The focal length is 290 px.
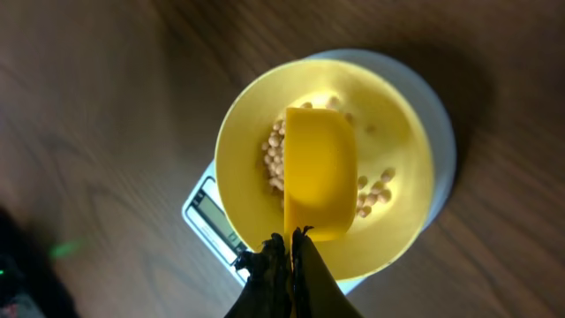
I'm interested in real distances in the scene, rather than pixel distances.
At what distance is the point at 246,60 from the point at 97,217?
267mm

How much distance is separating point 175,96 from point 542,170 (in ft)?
0.975

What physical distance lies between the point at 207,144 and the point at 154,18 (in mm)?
138

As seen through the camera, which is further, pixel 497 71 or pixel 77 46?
pixel 77 46

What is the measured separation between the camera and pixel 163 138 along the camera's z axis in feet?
0.963

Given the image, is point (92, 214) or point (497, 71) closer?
point (497, 71)

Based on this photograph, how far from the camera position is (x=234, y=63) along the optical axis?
255 millimetres

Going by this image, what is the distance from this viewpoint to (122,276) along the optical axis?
339mm

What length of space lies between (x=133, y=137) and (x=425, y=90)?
0.282 metres

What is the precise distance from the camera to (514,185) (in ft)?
0.613

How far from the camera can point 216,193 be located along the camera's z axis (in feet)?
0.821

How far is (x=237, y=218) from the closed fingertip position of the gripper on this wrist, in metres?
0.085

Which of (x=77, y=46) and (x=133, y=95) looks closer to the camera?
(x=133, y=95)

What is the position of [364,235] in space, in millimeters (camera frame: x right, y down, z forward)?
(50, 46, 170)

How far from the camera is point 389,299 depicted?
22.4 centimetres

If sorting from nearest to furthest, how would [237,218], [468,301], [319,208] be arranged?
[319,208] → [237,218] → [468,301]

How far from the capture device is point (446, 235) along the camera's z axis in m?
0.205

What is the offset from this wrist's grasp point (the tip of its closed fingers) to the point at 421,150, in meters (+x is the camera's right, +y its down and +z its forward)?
(0.065, -0.038, 0.035)

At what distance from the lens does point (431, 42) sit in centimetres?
19.7

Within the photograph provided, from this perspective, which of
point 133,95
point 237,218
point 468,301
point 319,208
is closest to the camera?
point 319,208

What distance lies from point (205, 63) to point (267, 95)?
0.125 meters

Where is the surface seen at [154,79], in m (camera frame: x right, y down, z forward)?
(-0.127, -0.079, 0.290)

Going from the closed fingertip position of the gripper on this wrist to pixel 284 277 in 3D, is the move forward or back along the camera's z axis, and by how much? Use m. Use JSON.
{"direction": "back", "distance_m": 0.022}

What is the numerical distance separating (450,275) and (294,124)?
178 mm

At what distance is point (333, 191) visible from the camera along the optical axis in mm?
111

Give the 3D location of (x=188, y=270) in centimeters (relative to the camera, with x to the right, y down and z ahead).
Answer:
(-9.6, 11.9, 29.9)

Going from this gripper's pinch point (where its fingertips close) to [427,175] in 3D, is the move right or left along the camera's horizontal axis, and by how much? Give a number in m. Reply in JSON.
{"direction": "right", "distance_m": 0.067}
